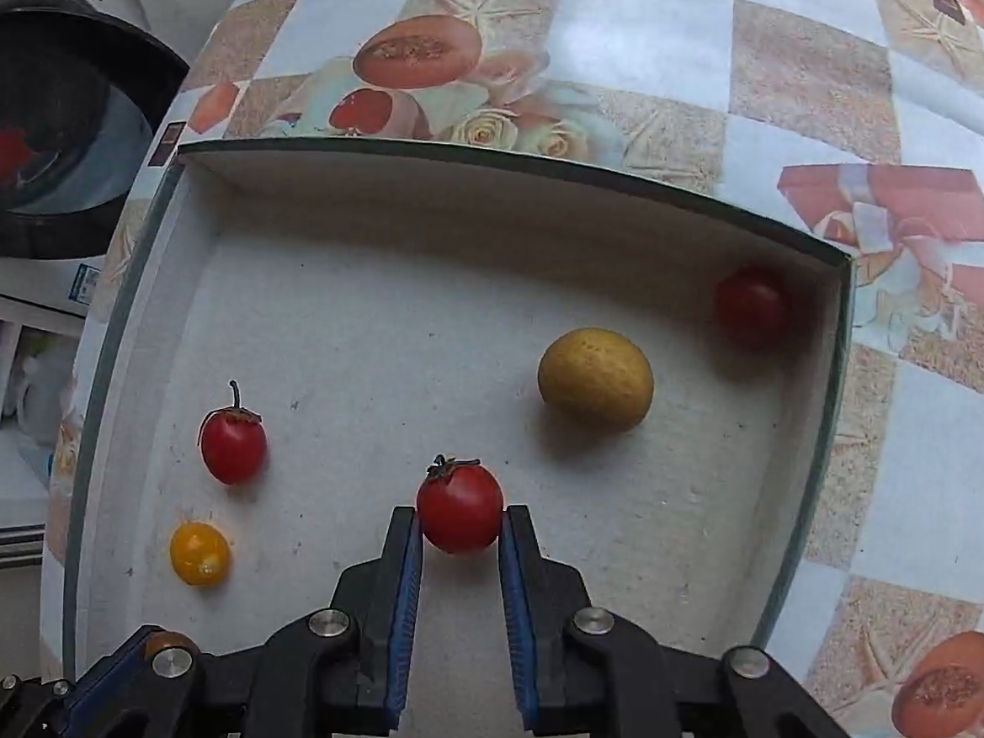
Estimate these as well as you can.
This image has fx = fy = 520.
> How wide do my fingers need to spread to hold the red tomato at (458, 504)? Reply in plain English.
roughly 0.8 inches
